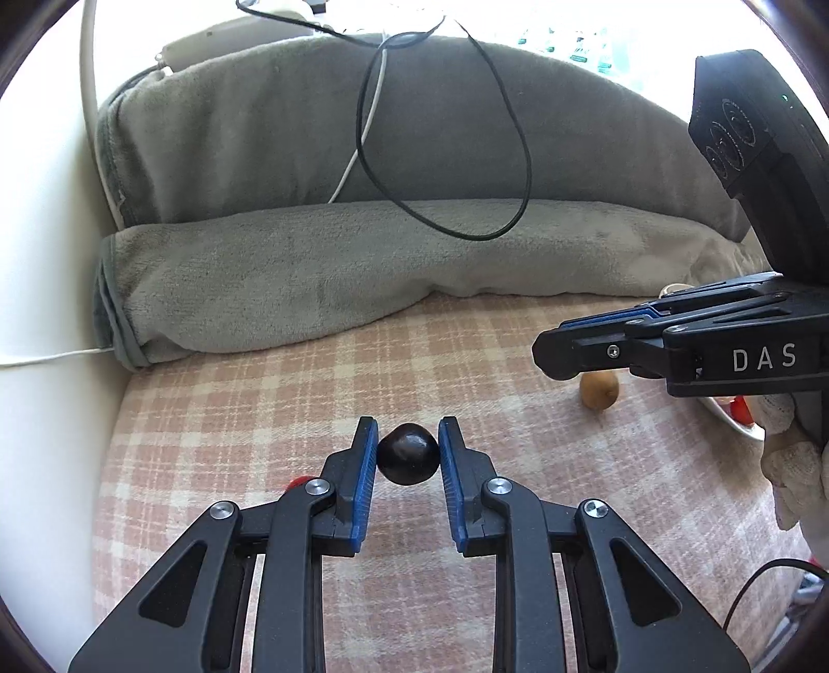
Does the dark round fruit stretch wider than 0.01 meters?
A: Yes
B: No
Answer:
A
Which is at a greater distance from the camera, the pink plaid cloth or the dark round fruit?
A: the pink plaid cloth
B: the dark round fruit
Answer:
A
